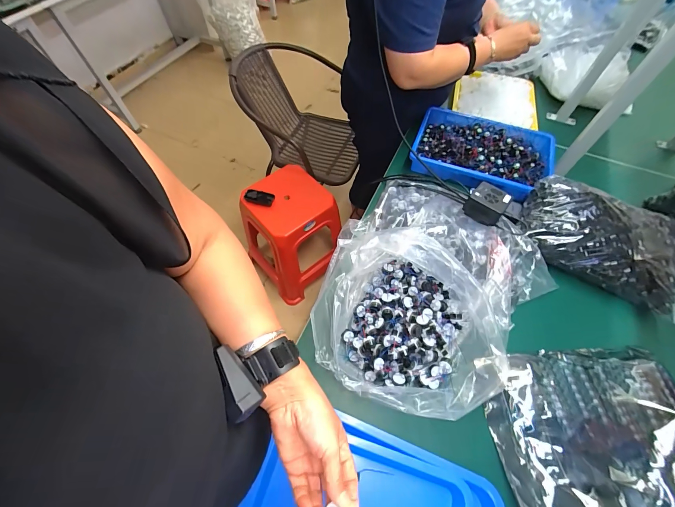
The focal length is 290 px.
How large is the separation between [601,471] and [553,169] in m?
0.70

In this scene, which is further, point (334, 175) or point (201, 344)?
point (334, 175)

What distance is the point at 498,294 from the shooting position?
562mm

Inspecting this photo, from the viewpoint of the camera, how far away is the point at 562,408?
0.53m

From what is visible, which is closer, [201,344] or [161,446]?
[161,446]

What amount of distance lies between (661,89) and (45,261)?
4.903ft

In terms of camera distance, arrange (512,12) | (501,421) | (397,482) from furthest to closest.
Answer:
1. (512,12)
2. (501,421)
3. (397,482)

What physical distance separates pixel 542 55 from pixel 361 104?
0.67 m

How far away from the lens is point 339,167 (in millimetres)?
1395

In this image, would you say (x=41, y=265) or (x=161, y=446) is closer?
(x=41, y=265)

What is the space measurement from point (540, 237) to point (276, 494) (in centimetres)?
71.7

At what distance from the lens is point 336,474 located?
0.945ft

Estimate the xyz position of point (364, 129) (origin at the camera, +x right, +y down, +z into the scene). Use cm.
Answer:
(10.3, -47.4, 111.6)

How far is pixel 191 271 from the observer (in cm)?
30.8

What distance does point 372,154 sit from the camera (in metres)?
1.22

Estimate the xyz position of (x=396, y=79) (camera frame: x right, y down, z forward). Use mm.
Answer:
(144, -424, 709)

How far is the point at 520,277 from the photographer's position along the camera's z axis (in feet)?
2.01

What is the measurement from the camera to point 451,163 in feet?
2.67

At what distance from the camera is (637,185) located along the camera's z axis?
0.90 meters

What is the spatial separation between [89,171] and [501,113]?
1075mm

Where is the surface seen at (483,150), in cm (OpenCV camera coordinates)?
(40.5, -28.6, 81.0)

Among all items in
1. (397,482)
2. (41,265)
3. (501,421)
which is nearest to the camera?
(41,265)

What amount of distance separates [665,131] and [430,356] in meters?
1.11
